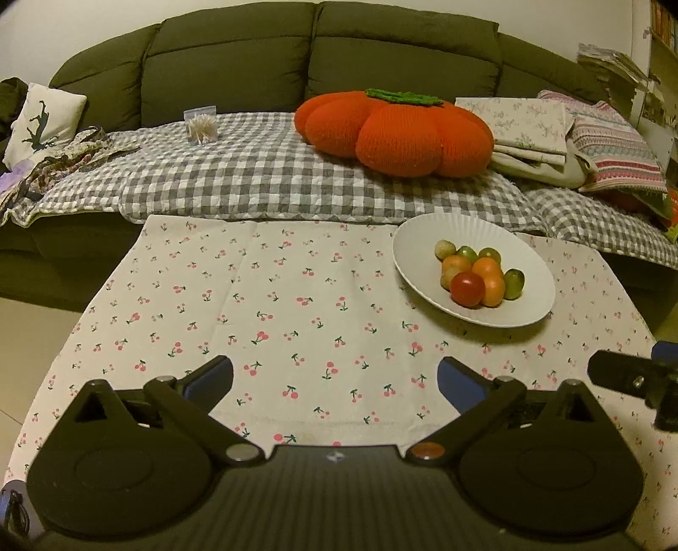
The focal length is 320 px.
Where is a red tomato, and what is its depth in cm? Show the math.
Location: (467, 285)
Endpoints: (459, 304), (475, 273)
Size in the image = √((475 − 459)² + (304 − 273)²) = 35 px
Real size ≈ 3.6 cm
Distance from the camera = focal length × real size ÷ size in the image = 320 × 3.6 ÷ 35 = 32.9 cm
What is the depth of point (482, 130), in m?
0.450
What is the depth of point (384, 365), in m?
0.283
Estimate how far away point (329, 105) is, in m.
0.450
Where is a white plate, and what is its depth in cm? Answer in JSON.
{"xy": [415, 240], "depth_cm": 39.1}
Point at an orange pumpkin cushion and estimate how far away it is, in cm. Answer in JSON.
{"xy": [408, 134], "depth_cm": 41.1}
